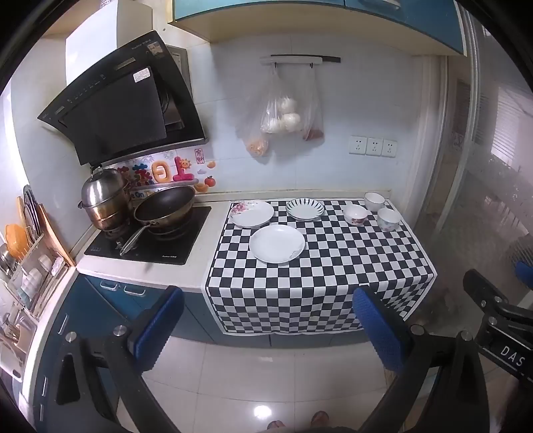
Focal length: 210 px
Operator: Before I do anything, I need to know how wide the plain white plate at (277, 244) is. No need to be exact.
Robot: Looks like 20cm.
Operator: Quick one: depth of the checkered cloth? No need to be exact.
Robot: Depth: 64cm.
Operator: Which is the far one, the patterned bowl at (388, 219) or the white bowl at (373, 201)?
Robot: That's the white bowl.
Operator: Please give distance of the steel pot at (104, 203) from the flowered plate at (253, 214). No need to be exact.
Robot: Looks like 71cm.
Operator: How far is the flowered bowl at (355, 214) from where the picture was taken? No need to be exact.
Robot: About 82cm from the camera.
